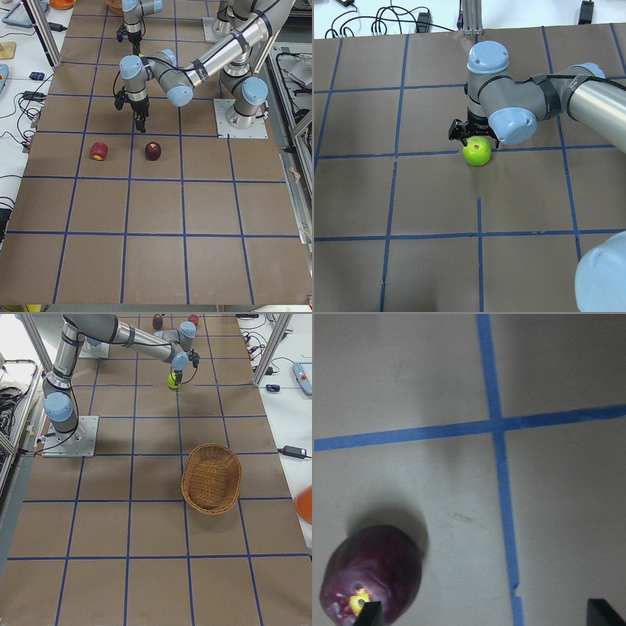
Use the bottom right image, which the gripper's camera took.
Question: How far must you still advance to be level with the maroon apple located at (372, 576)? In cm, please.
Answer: 7.5 cm

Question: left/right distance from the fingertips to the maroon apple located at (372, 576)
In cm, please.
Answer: 7.3 cm to the left

